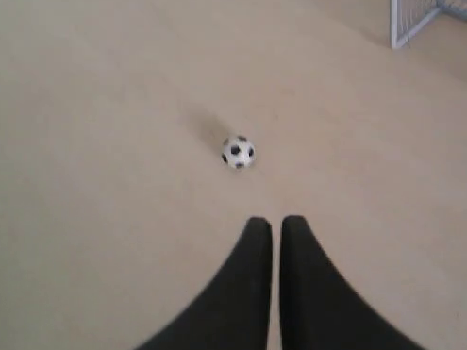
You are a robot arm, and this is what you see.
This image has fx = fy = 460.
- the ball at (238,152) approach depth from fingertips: 0.356m
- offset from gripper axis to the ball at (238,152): 0.039m left, 0.127m down
